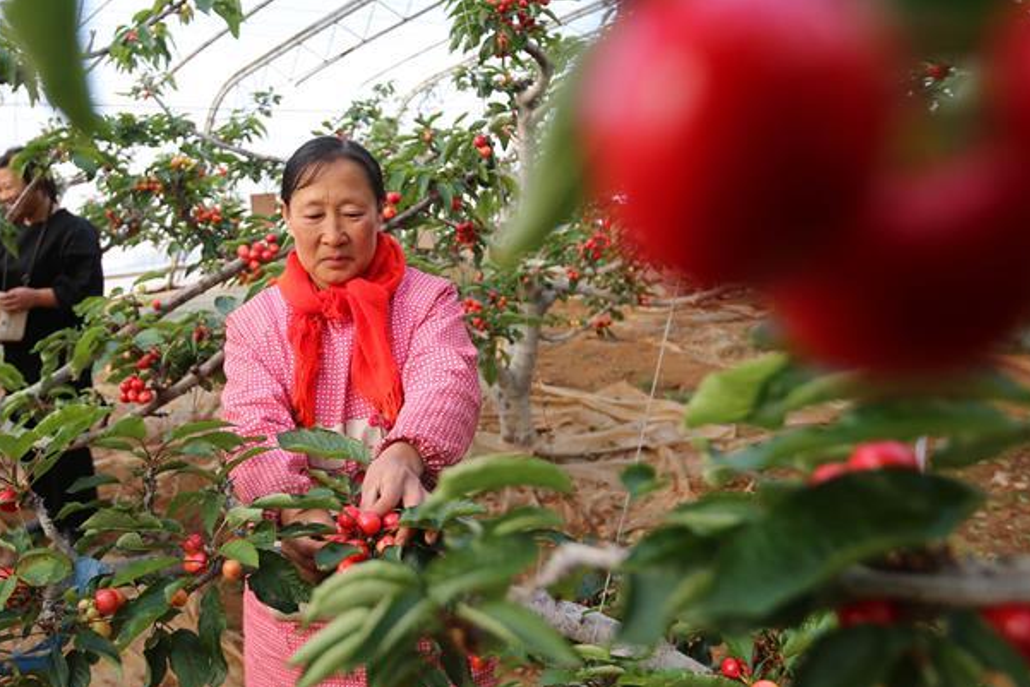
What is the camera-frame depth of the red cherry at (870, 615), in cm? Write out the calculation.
Opposite edges: (836, 615), (897, 611)
Actual size across the line of sight ≈ 2.5 cm
Apparent size = √((897 − 836)² + (615 − 611)²) = 61 px
Focal length ≈ 850 px
Distance from the camera = focal length × actual size / apparent size = 850 × 2.5 / 61 = 34.8 cm
